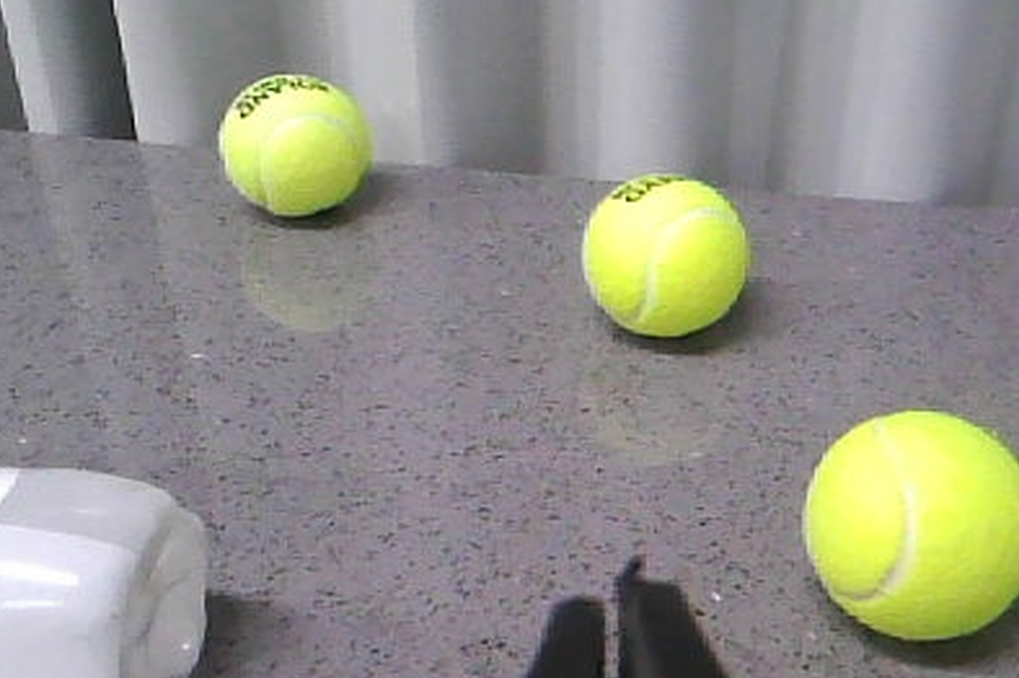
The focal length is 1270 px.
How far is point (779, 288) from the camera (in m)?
0.566
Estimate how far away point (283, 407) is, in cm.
48.1
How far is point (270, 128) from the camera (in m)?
0.577
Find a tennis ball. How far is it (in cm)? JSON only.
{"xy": [924, 521], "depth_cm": 35.3}
